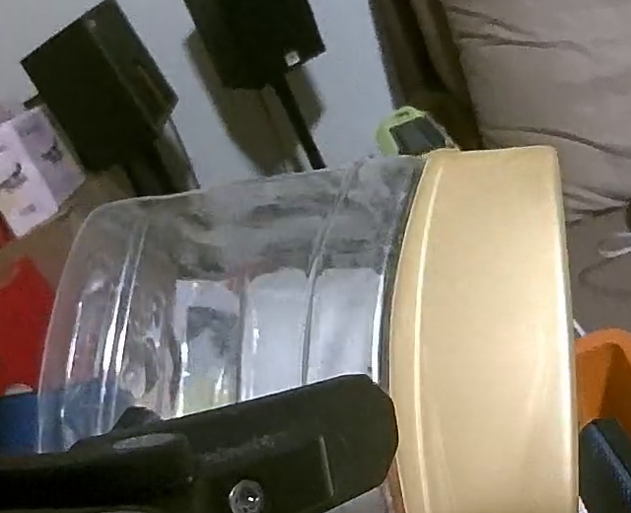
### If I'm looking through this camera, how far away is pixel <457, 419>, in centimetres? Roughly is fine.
10 centimetres

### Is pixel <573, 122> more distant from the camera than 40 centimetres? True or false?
true

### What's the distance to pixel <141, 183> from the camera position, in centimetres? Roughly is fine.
107 centimetres

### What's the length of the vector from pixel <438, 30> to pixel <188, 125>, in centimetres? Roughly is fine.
53 centimetres

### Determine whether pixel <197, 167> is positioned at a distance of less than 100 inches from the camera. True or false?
true

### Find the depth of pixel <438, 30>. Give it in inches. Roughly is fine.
35 inches

